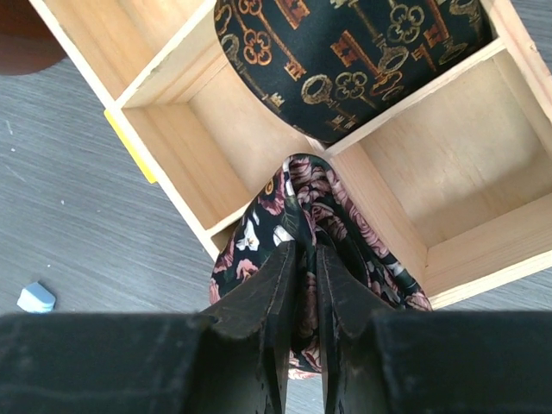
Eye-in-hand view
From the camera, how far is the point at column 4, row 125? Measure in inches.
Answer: 12.0in from the camera.
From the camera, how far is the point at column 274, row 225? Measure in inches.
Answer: 5.9in from the camera.
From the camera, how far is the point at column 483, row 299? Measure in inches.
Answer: 7.7in from the camera.
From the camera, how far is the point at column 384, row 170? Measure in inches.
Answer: 7.6in from the camera.
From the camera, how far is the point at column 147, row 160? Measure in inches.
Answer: 7.4in from the camera.
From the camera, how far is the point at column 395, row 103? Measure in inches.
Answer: 5.5in from the camera.
